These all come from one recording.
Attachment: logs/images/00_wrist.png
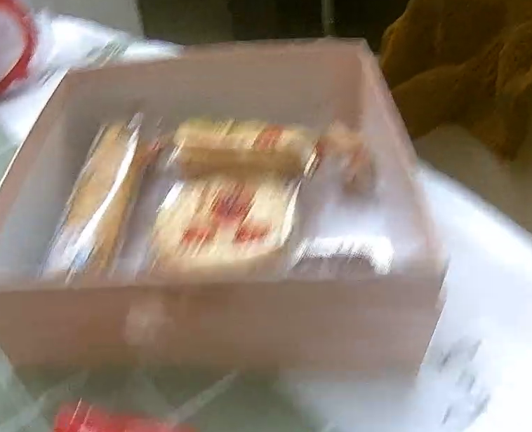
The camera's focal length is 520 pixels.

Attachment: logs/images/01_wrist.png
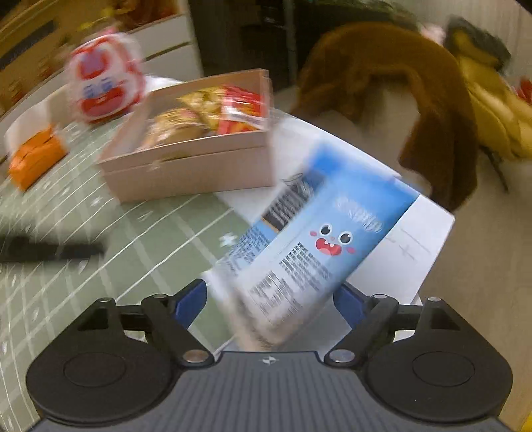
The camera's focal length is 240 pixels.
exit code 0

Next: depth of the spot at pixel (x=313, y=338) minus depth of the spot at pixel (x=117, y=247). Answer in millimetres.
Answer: -66 millimetres
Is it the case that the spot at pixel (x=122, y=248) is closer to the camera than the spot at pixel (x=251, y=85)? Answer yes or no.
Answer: yes
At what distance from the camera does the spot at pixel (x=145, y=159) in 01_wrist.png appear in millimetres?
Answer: 221 millimetres
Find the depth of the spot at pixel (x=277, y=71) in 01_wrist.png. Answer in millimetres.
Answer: 2039 millimetres
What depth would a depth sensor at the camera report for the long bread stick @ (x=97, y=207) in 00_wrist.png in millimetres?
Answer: 270 millimetres
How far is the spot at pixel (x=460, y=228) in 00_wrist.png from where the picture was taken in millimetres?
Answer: 286 millimetres
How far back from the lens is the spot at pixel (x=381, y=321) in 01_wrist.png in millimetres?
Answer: 70 millimetres
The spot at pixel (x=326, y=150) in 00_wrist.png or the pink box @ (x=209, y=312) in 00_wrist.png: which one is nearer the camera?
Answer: the pink box @ (x=209, y=312) in 00_wrist.png
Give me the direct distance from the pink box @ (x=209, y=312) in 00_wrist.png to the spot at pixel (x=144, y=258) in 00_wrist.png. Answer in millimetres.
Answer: 91 millimetres
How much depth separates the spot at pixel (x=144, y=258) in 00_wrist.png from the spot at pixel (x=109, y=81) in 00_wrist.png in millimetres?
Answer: 53 millimetres
